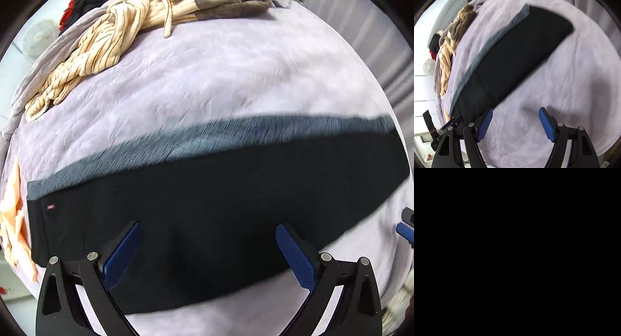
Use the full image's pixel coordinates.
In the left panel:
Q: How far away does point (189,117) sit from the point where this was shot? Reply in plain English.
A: From the viewpoint of this photo, point (189,117) is 17.2 cm away.
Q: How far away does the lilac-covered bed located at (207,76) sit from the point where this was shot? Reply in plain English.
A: From the viewpoint of this photo, the lilac-covered bed located at (207,76) is 17.8 cm away.
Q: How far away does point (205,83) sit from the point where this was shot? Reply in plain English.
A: From the viewpoint of this photo, point (205,83) is 17.7 cm away.
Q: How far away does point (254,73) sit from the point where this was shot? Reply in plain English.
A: From the viewpoint of this photo, point (254,73) is 17.7 cm away.
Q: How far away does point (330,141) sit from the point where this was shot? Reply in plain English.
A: From the viewpoint of this photo, point (330,141) is 15.3 cm away.
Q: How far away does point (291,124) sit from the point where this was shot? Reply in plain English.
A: From the viewpoint of this photo, point (291,124) is 16.1 cm away.
